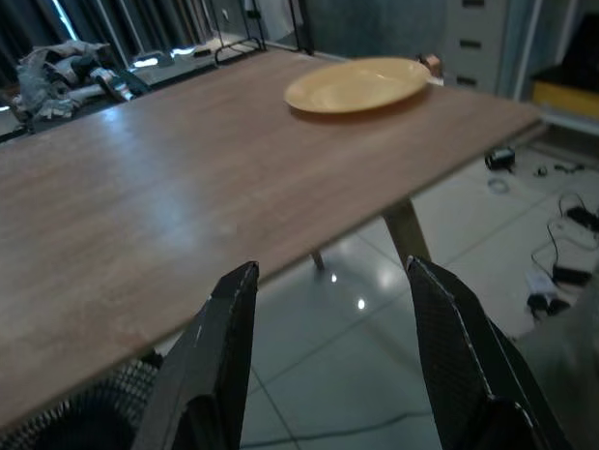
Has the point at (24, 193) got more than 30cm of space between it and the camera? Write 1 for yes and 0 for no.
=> 1
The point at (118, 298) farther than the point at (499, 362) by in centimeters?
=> 26cm.
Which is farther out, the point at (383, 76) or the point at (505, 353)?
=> The point at (383, 76), it's more distant.
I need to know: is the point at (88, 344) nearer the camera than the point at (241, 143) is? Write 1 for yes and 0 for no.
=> 1
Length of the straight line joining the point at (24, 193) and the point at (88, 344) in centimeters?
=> Looks like 34cm.
